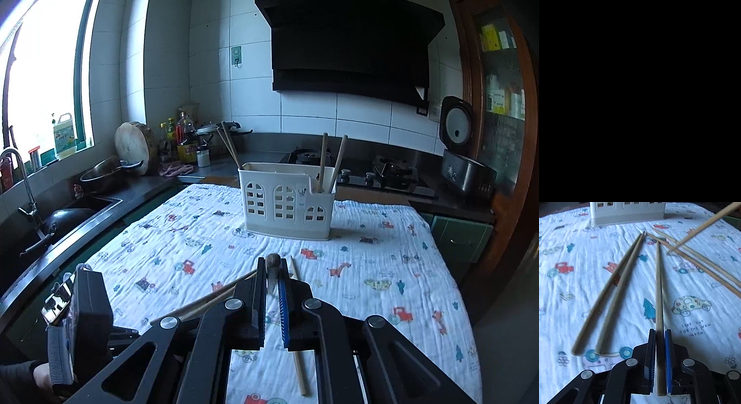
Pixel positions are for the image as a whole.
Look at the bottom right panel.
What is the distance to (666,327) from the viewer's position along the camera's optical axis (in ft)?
0.48

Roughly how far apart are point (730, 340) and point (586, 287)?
18.2 centimetres

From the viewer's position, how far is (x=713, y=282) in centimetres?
19.1

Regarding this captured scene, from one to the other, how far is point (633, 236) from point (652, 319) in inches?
7.27

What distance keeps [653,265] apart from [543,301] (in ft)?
0.53

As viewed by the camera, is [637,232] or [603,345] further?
[637,232]

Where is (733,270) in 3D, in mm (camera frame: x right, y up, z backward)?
(163, 57, -215)

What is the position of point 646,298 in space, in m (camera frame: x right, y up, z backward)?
(0.008, 0.005, -0.169)

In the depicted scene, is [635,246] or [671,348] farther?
[635,246]

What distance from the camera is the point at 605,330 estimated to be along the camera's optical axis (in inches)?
5.46

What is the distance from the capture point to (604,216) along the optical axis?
28.9 cm

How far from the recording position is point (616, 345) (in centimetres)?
13.3

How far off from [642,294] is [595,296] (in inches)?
2.21

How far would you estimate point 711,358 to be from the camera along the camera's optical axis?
0.404 feet

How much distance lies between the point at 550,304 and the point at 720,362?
0.20m

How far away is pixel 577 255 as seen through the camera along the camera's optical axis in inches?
8.68

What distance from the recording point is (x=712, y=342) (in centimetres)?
13.3

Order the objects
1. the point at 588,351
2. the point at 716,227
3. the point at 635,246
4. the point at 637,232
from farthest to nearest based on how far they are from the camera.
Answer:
the point at 716,227
the point at 637,232
the point at 635,246
the point at 588,351

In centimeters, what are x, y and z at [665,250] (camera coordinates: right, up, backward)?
(4.1, 8.8, -23.3)

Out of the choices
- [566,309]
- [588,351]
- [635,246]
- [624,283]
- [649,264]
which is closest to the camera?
[588,351]

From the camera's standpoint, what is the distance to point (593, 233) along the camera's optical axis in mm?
274

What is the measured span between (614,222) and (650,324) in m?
0.28

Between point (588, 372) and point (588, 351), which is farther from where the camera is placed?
point (588, 351)
